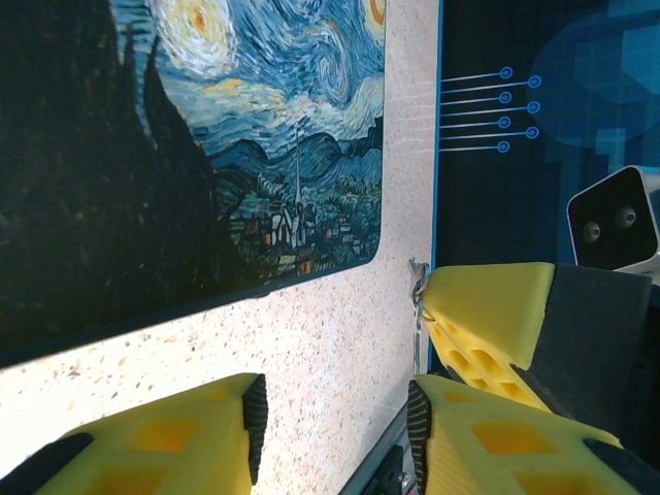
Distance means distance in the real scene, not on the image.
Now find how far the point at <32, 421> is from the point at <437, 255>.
about 60.4 centimeters
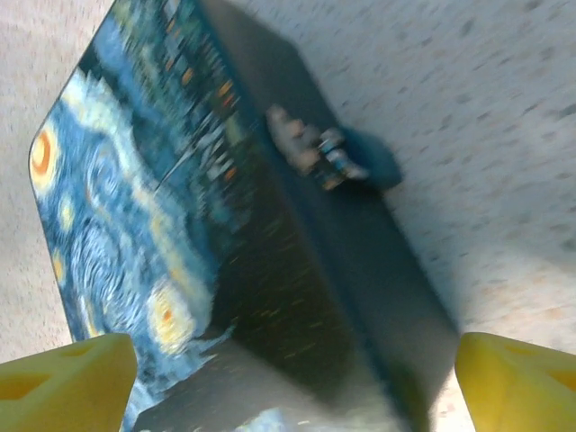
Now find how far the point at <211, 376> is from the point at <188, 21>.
about 10.6 centimeters
